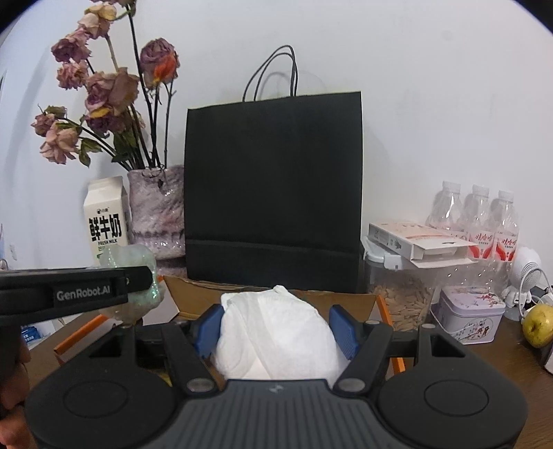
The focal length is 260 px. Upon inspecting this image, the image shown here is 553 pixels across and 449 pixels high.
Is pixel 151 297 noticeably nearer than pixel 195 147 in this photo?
Yes

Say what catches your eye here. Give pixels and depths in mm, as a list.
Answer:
- bottles [479, 216]: 336 mm
- white paper wad [277, 332]: 118 mm

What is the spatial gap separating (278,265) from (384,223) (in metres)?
0.18

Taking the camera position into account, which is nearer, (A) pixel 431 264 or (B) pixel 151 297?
(B) pixel 151 297

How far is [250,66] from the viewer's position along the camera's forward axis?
1.220ft

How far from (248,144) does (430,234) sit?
0.878 ft

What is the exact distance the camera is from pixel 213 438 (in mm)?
38

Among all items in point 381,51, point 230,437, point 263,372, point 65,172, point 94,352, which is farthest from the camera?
point 65,172

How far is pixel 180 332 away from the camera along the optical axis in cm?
8.4

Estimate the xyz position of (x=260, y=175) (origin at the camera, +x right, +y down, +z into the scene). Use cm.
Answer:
(-2.2, -9.4, 31.9)

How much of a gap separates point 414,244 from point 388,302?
0.319ft

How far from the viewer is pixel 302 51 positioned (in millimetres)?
344

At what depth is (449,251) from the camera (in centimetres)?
25.3

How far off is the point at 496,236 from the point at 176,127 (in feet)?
2.02

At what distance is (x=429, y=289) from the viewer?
12.34 inches

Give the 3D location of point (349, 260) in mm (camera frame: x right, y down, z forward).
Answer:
(89, 14, 310)

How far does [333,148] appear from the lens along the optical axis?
0.912ft

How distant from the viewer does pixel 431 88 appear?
0.31 meters
